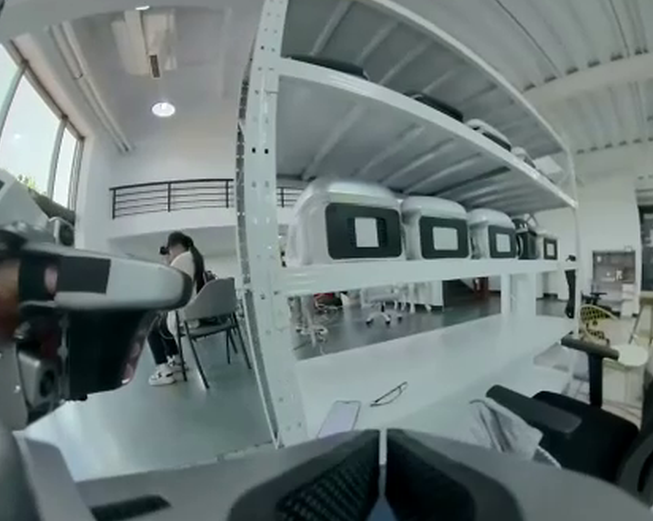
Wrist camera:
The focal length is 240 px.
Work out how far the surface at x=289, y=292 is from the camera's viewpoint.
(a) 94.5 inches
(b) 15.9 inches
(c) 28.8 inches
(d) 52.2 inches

(b) 15.9 inches

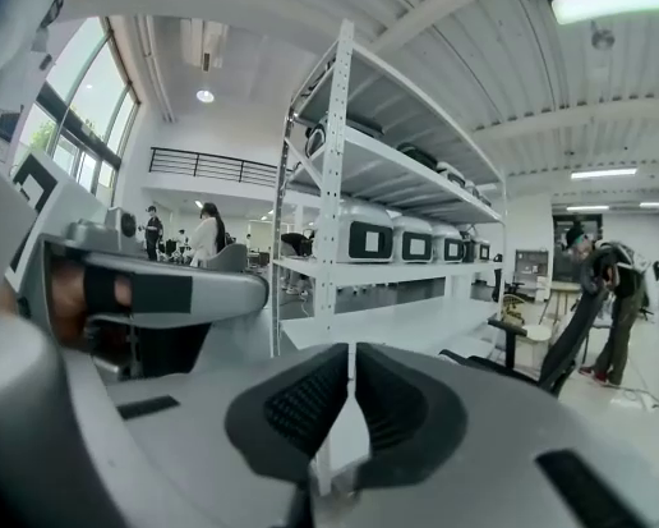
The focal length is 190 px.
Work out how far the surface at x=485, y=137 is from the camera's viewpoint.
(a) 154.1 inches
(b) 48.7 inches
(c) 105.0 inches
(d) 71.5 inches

(d) 71.5 inches

